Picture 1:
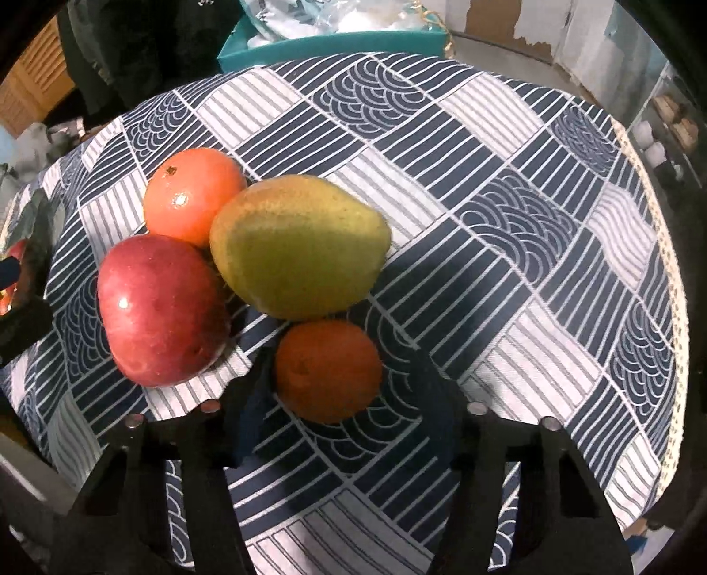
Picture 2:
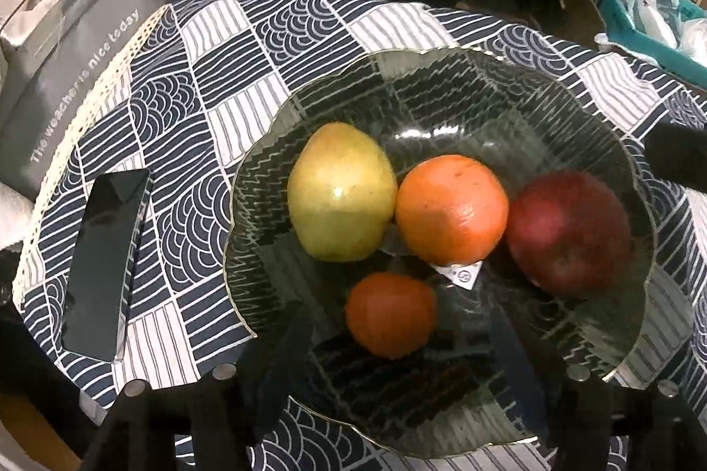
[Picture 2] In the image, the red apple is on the right.
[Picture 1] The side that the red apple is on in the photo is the left.
